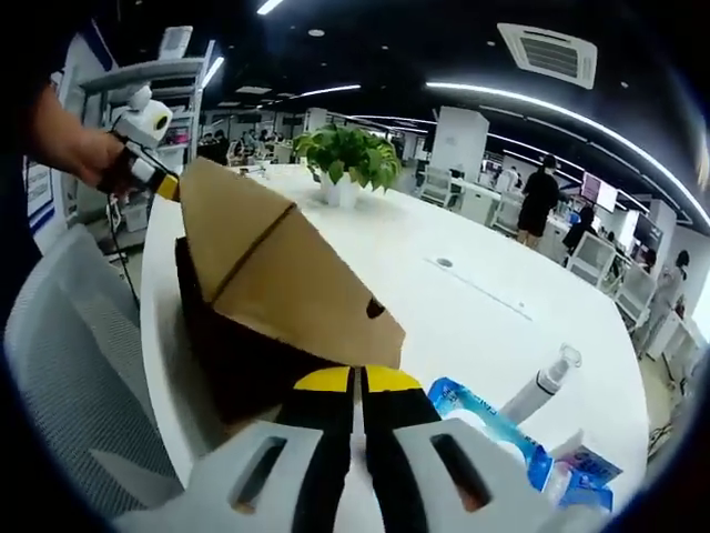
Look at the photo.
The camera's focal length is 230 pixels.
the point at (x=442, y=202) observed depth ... 321.3 centimeters
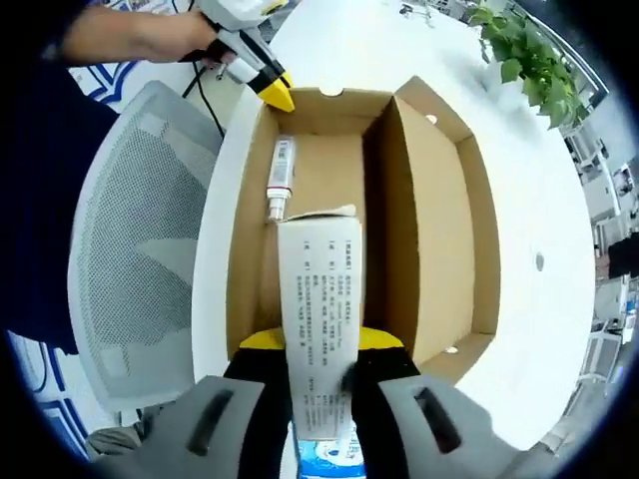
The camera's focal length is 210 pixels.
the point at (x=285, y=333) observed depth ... 7.3 centimeters
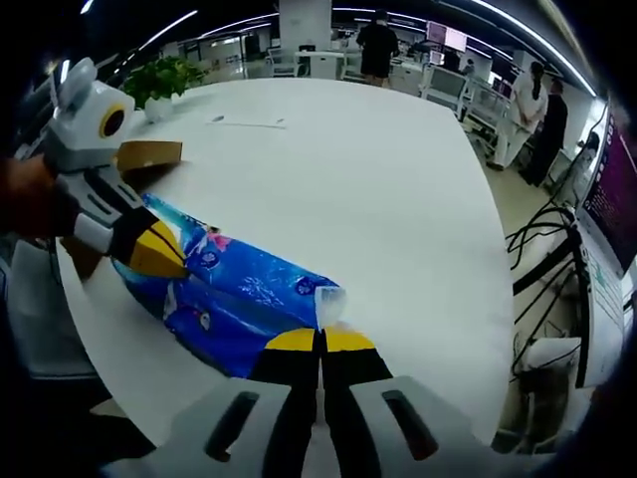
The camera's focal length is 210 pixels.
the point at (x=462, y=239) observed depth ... 23.6 centimeters
